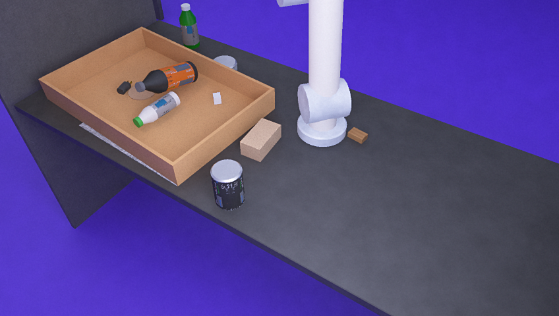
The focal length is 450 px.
Depth-wise, the can near 228,184 or the bottle near 188,27: which comes first?
The can is nearer.
So how far away from us is the block near 357,135 in this picture? Answer in feet. Round it.
Roughly 4ft.
How far does the spot at 480,251 lie from the point of view of this shot? Answer in feet. Round it.
Maybe 3ft.
Estimate the distance from the camera to the spot at 207,60. Answer in feet. Round it.
Estimated at 5ft.
How far from the camera would you say the spot at 193,100 is? Answer in feet. Round it.
It's roughly 5ft from the lens.
Can you tell how far the spot at 1,207 is from the camera? Answer in feet. Round it.
6ft.
Distance from camera: which is greater, the spot at 357,88 or the spot at 306,0?
the spot at 357,88
